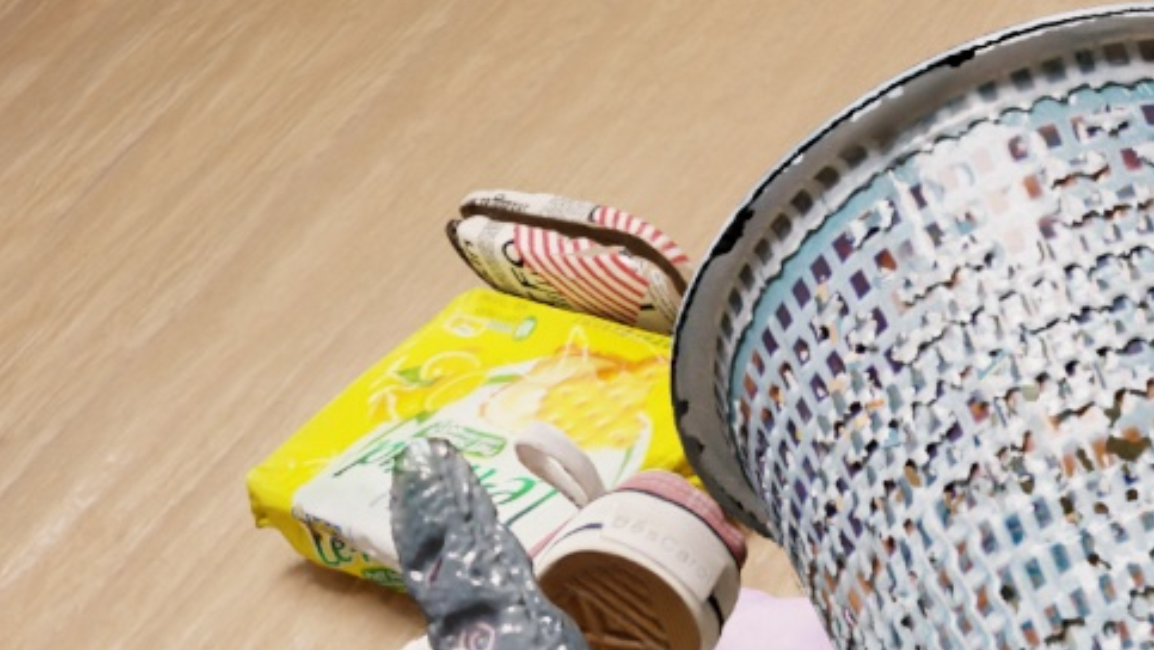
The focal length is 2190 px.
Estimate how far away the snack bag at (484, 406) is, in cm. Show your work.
Edge pixels: (288, 542), (667, 339)
Physical size ≈ 19.2 cm
Size in pixels = √((667 − 288)² + (542 − 339)²) = 430 px
Depth = focal length × physical size / size in pixels = 2190 × 19.2 / 430 = 97.8 cm
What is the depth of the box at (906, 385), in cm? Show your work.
Edge pixels: (917, 191), (917, 532)
Physical size ≈ 14.4 cm
Size in pixels = 532 − 191 = 341 px
Depth = focal length × physical size / size in pixels = 2190 × 14.4 / 341 = 92.5 cm
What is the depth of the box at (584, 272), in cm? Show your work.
Edge pixels: (448, 222), (690, 285)
Physical size ≈ 11.7 cm
Size in pixels = √((690 − 448)² + (285 − 222)²) = 250 px
Depth = focal length × physical size / size in pixels = 2190 × 11.7 / 250 = 102.5 cm
